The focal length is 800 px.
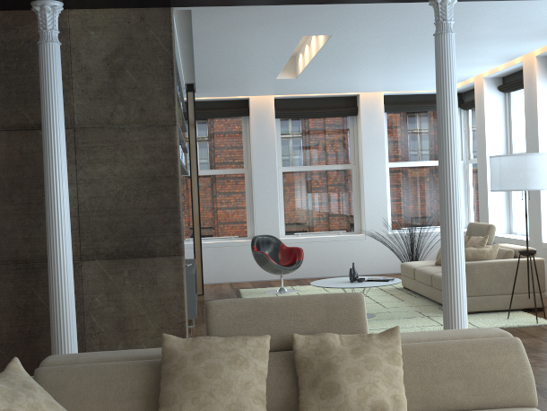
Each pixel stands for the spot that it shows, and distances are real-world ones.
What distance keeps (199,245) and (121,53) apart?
5.69 metres

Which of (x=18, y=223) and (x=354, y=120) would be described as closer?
(x=18, y=223)

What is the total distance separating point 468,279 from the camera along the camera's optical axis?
868cm

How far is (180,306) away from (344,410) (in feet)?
9.33

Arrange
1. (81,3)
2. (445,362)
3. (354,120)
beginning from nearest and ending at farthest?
1. (445,362)
2. (81,3)
3. (354,120)

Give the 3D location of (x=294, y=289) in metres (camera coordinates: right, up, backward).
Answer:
(0.31, -1.22, -11.55)

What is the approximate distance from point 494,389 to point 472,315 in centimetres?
500

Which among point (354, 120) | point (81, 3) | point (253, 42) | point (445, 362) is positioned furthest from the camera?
point (354, 120)

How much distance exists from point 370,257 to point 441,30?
24.5 ft

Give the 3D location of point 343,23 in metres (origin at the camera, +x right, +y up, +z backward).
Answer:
(0.66, 1.70, -7.44)

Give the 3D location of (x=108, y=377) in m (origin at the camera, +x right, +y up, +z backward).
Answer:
(-0.77, -0.80, -3.69)

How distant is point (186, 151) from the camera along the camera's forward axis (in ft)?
35.6

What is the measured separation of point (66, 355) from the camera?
12.9ft

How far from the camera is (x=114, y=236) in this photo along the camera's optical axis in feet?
20.0

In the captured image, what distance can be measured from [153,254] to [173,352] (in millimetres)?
2517

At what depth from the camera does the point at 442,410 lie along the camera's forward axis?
3728mm

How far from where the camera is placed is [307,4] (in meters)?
6.62

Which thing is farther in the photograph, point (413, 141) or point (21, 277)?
point (413, 141)

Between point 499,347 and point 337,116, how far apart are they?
9.70 m

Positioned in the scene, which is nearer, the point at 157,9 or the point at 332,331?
the point at 332,331

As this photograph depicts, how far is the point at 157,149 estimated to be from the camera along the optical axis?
6112mm

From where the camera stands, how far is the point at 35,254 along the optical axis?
19.8ft

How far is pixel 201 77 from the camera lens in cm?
1049
